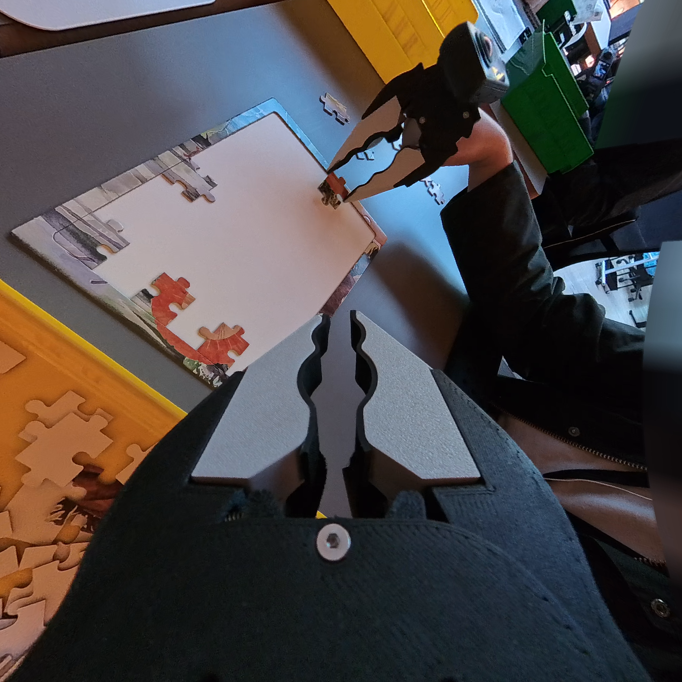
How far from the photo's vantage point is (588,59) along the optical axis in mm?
1347

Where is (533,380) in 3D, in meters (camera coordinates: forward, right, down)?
(0.482, 0.323, 0.067)

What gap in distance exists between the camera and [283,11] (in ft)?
1.246

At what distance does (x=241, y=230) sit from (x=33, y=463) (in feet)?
0.762

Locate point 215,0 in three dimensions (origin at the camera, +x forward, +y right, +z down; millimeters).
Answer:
(327, -141, -385)

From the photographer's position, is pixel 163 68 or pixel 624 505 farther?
pixel 624 505

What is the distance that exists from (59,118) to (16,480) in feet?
0.845

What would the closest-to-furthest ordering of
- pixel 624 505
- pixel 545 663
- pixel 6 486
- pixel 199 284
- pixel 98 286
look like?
pixel 545 663 < pixel 6 486 < pixel 98 286 < pixel 199 284 < pixel 624 505

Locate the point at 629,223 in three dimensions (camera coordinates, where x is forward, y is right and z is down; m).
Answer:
(1.023, 1.028, -0.420)

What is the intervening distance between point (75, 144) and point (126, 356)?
0.554 feet

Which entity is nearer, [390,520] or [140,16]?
[390,520]

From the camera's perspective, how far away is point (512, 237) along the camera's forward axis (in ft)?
1.321

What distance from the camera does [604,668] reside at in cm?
4.0

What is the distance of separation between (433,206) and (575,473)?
440 millimetres

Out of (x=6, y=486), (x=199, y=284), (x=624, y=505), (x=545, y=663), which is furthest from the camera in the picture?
(x=624, y=505)

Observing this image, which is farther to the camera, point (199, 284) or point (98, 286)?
point (199, 284)

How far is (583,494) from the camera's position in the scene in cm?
34.3

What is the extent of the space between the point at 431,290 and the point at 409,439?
411 millimetres

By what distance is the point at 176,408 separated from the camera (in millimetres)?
140

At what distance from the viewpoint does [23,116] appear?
0.683 ft

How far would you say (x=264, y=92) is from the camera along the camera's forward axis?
33.6 cm

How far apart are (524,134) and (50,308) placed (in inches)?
41.29

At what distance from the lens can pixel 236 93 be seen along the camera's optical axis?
314 millimetres
